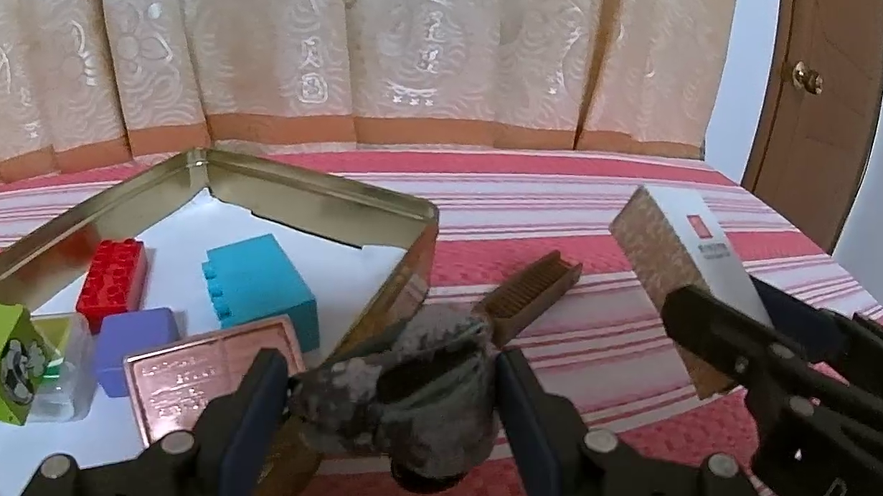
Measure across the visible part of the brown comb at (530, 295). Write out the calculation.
Physical size ≈ 2.8 cm
Edge pixels: (513, 275), (544, 312)
Size in the image = √((544 − 513)² + (312 − 275)²) = 48 px
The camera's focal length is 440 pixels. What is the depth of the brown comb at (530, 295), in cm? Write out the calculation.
Depth = focal length × physical size / size in the image = 440 × 2.8 / 48 = 25.7 cm
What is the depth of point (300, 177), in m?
0.277
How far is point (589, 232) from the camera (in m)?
0.330
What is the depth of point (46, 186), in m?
0.362
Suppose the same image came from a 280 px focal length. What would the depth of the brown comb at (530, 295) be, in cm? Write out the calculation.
Depth = focal length × physical size / size in the image = 280 × 2.8 / 48 = 16.3 cm
